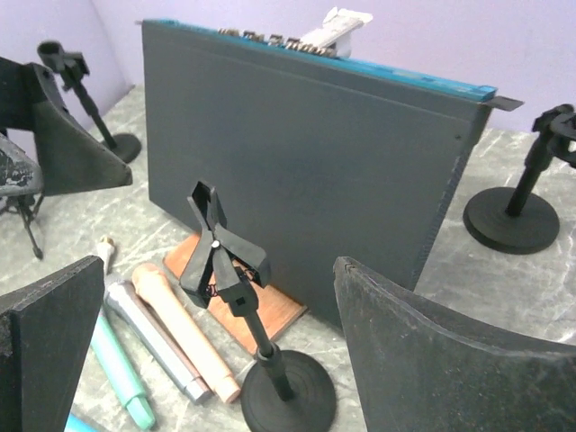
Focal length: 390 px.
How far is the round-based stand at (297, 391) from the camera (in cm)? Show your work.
Physical span: about 10.8 cm
Endpoints: (241, 391), (335, 391)
Apparent span = 335 - 241 = 94 px
Distance = focal length * physical span / apparent span = 390 * 10.8 / 94 = 44.8 cm
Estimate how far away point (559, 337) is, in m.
0.43
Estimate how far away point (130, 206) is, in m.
0.74
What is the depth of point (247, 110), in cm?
45.4
